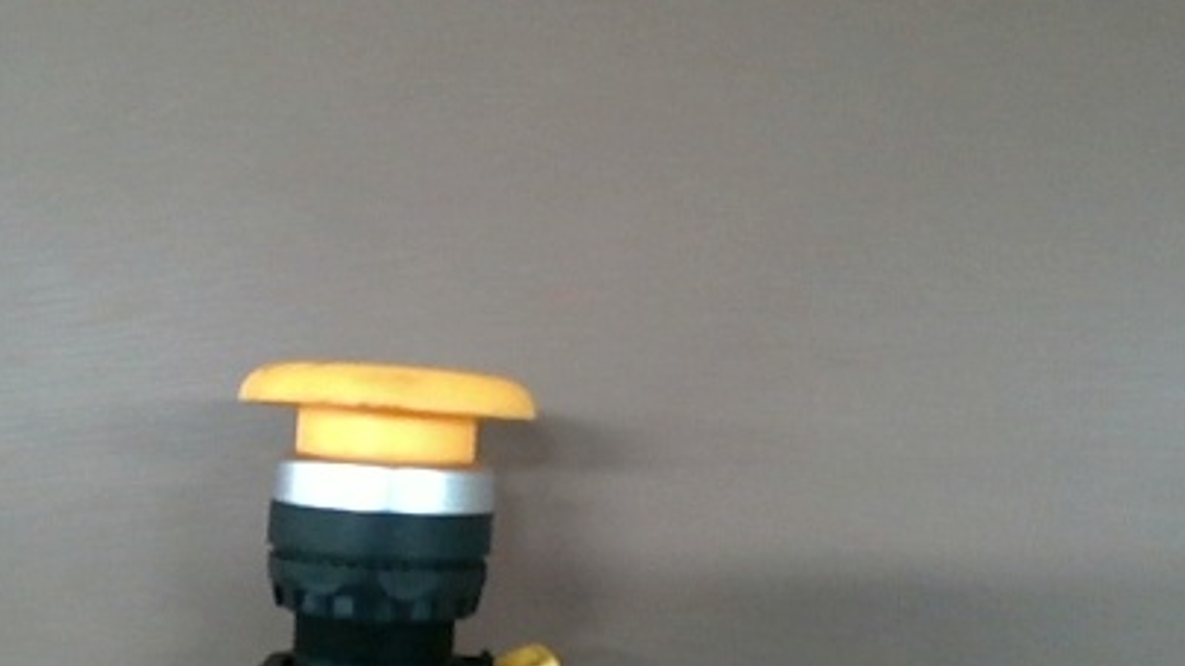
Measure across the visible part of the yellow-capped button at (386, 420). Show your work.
Physical span ≈ 1.2 cm
Opposite edges: (384, 460), (391, 364)
Span in pixels = √((391 - 384)² + (460 - 364)²) = 96 px
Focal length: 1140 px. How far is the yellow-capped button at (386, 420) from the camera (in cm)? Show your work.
Depth = focal length × physical span / span in pixels = 1140 × 1.2 / 96 = 14.2 cm
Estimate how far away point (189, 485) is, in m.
0.184
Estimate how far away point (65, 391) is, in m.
0.186
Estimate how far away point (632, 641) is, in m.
0.179
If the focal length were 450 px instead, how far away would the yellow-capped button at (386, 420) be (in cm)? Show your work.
Depth = focal length × physical span / span in pixels = 450 × 1.2 / 96 = 5.6 cm
